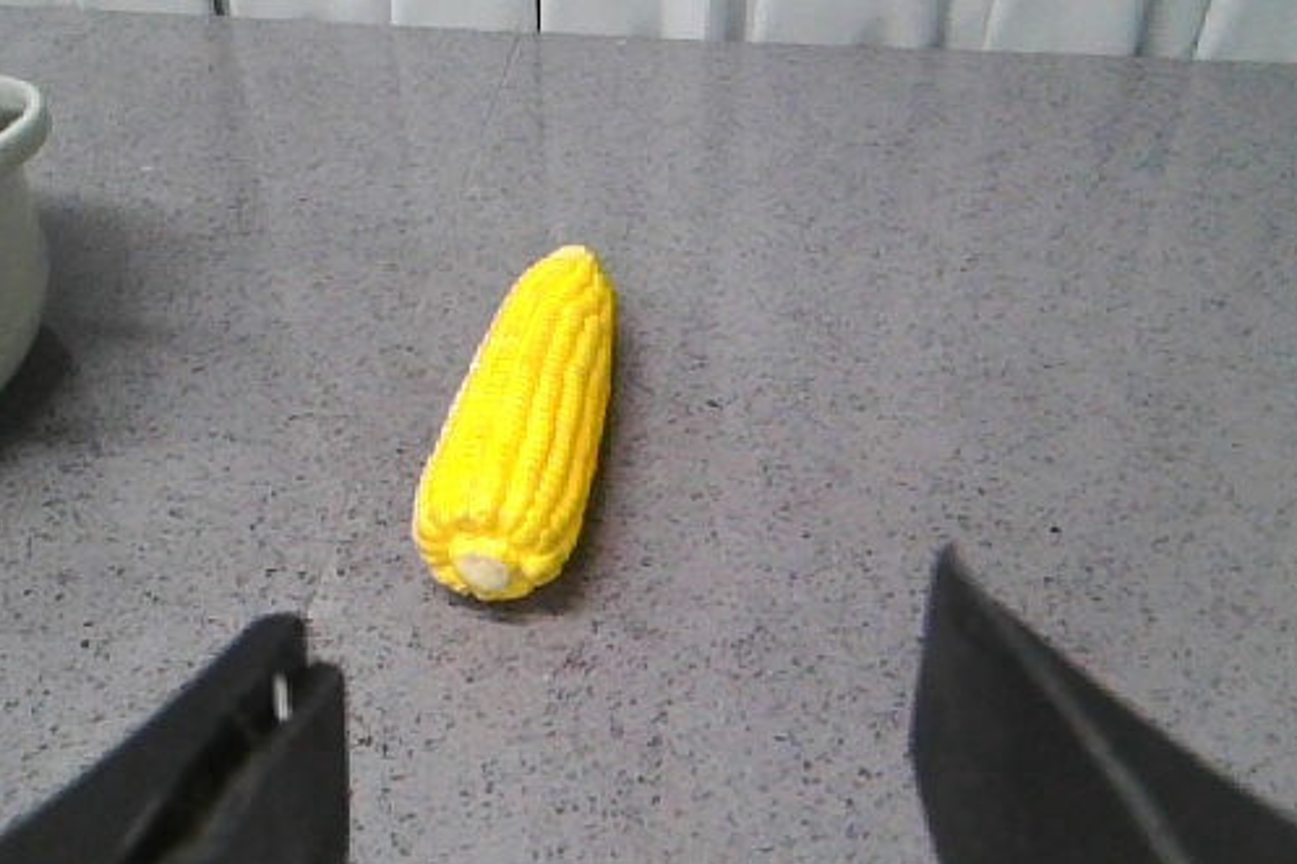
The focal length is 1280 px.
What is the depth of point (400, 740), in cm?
35.9
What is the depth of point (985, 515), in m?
0.436
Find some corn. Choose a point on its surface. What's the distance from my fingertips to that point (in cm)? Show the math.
Where the fingertips would meet: at (630, 698), depth ~ 11.7 cm
Corn: at (510, 468), depth ~ 38.4 cm
Forward = object depth - fingertip depth = 38.4 - 11.7 = 26.7 cm
Right of the fingertips ~ -2.9 cm
Down from the fingertips ~ 0.5 cm
Total distance = sqrt(forward**2 + right**2 + down**2) = sqrt(26.7**2 + (-2.9)**2 + 0.5**2) = 26.9 cm
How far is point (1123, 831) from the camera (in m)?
0.076
